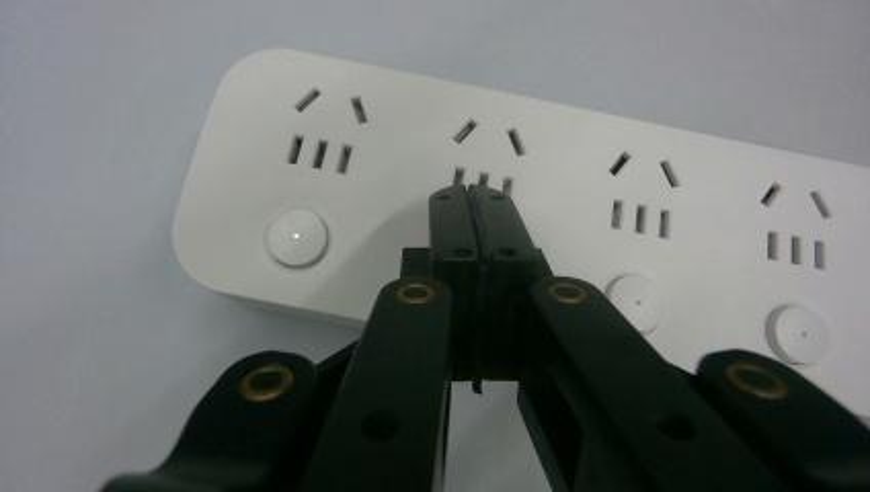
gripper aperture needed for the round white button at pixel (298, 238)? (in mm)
about 14 mm
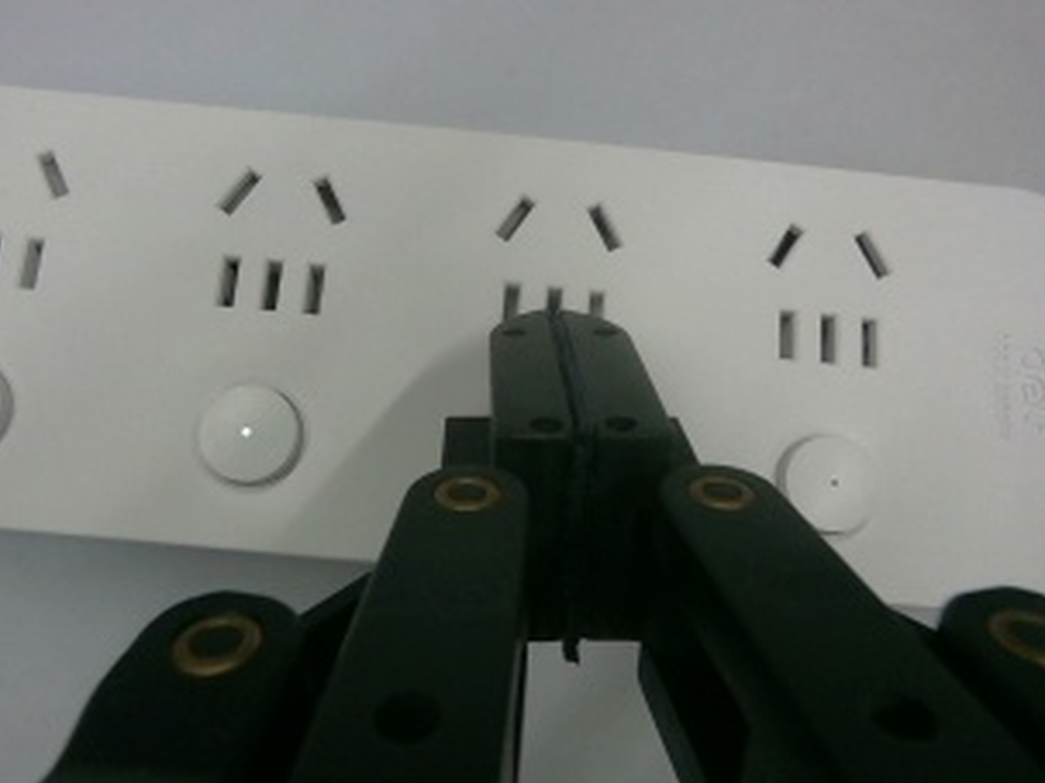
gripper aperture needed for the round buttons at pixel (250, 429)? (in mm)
about 15 mm
